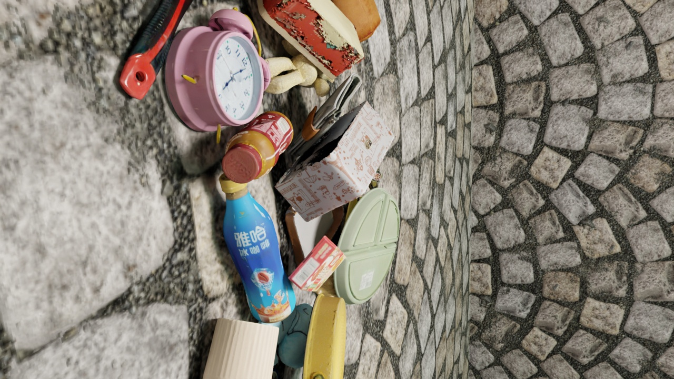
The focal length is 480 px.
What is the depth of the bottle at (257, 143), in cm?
58.3
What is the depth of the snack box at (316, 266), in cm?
70.5
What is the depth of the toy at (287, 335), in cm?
74.6
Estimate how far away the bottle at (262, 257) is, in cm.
62.4
